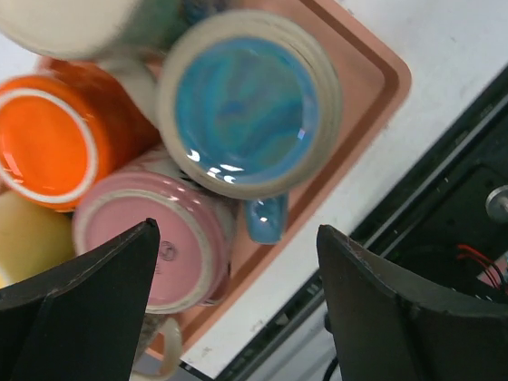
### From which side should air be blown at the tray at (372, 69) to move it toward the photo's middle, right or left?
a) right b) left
a)

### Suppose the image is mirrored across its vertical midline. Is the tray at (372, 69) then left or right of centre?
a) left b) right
a)

